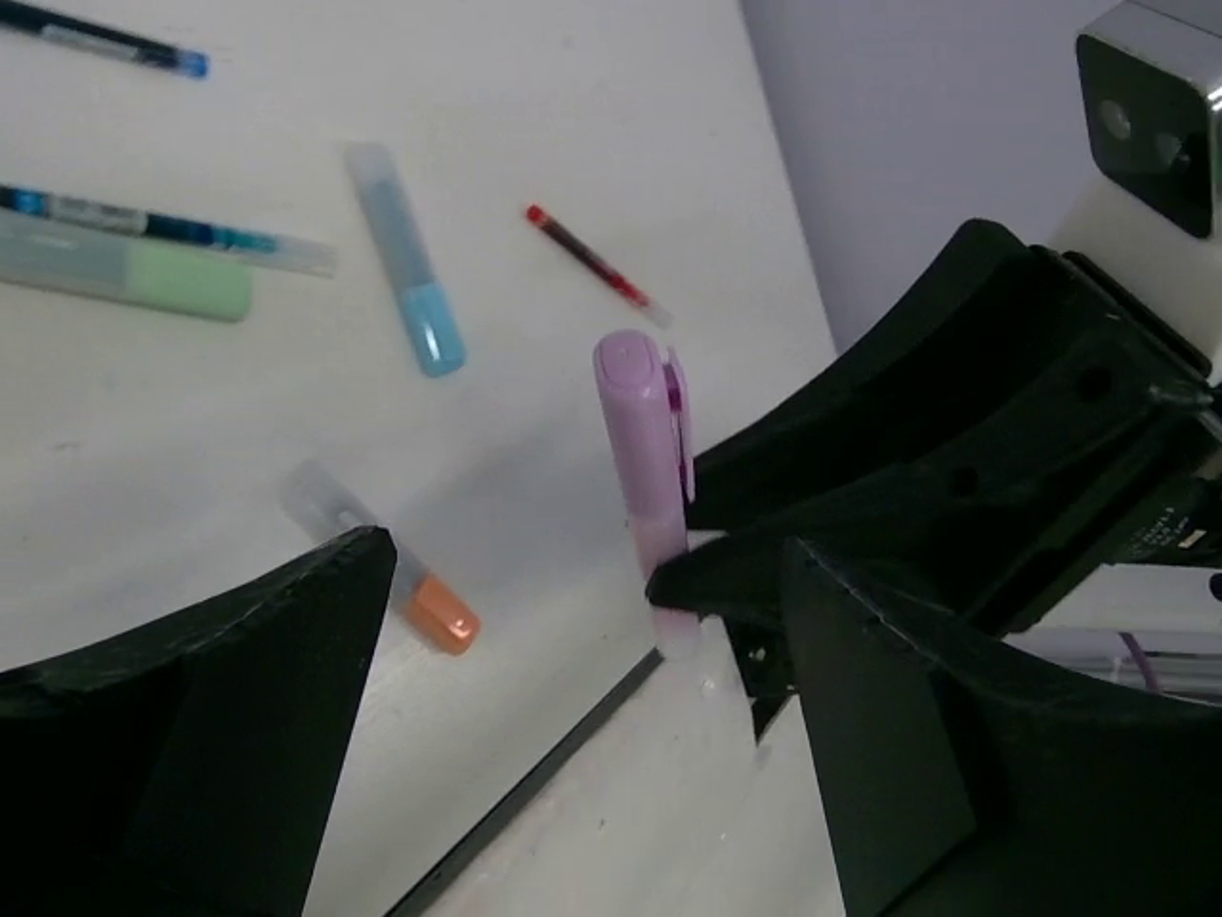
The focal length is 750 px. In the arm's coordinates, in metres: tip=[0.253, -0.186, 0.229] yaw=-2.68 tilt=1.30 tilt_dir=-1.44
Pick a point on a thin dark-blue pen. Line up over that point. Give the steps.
Thin dark-blue pen: pixel (100, 37)
Where the gripper would land: (175, 600)
Offset right in the picture ≈ -0.062 m
Offset up in the picture ≈ 0.207 m
Picture right, in the arm's axes = (cos(yaw), sin(yaw)) = (cos(-2.68), sin(-2.68)) = (-0.895, -0.445)
Picture up, in the arm's axes = (-sin(yaw), cos(yaw)) = (0.445, -0.895)
Move = offset right · picture right + offset up · picture up = -0.062 · (-0.895, -0.445) + 0.207 · (0.445, -0.895) = (0.148, -0.158) m
New position = tip + move = (0.253, -0.186) + (0.148, -0.158) = (0.401, -0.344) m
Distance to move = √(0.148² + (-0.158)²) = 0.216 m
Lined up before the move (within 0.02 m)? 0.216 ≥ 0.02, so no
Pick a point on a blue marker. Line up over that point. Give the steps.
Blue marker: pixel (409, 264)
Where the gripper would land: (175, 600)
Offset right in the picture ≈ 0.080 m
Offset up in the picture ≈ 0.171 m
Picture right, in the arm's axes = (cos(yaw), sin(yaw)) = (cos(-2.68), sin(-2.68)) = (-0.895, -0.445)
Picture up, in the arm's axes = (-sin(yaw), cos(yaw)) = (0.445, -0.895)
Move = offset right · picture right + offset up · picture up = 0.080 · (-0.895, -0.445) + 0.171 · (0.445, -0.895) = (0.004, -0.189) m
New position = tip + move = (0.253, -0.186) + (0.004, -0.189) = (0.257, -0.375) m
Distance to move = √(0.004² + (-0.189)²) = 0.189 m
Lined up before the move (within 0.02 m)? 0.189 ≥ 0.02, so no
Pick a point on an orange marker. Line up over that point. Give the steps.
Orange marker: pixel (440, 614)
Where the gripper would land: (175, 600)
Offset right in the picture ≈ 0.115 m
Offset up in the picture ≈ 0.000 m
Picture right, in the arm's axes = (cos(yaw), sin(yaw)) = (cos(-2.68), sin(-2.68)) = (-0.895, -0.445)
Picture up, in the arm's axes = (-sin(yaw), cos(yaw)) = (0.445, -0.895)
Move = offset right · picture right + offset up · picture up = 0.115 · (-0.895, -0.445) + 0.000 · (0.445, -0.895) = (-0.103, -0.051) m
New position = tip + move = (0.253, -0.186) + (-0.103, -0.051) = (0.150, -0.237) m
Distance to move = √((-0.103)² + (-0.051)²) = 0.115 m
Lined up before the move (within 0.02 m)? 0.115 ≥ 0.02, so no
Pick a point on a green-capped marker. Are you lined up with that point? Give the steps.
Green-capped marker: pixel (126, 279)
Where the gripper would land: (175, 600)
Offset right in the picture ≈ -0.040 m
Offset up in the picture ≈ 0.114 m
Picture right, in the arm's axes = (cos(yaw), sin(yaw)) = (cos(-2.68), sin(-2.68)) = (-0.895, -0.445)
Picture up, in the arm's axes = (-sin(yaw), cos(yaw)) = (0.445, -0.895)
Move = offset right · picture right + offset up · picture up = -0.040 · (-0.895, -0.445) + 0.114 · (0.445, -0.895) = (0.087, -0.084) m
New position = tip + move = (0.253, -0.186) + (0.087, -0.084) = (0.340, -0.270) m
Distance to move = √(0.087² + (-0.084)²) = 0.121 m
Lined up (within 0.02 m)? 0.121 ≥ 0.02, so no
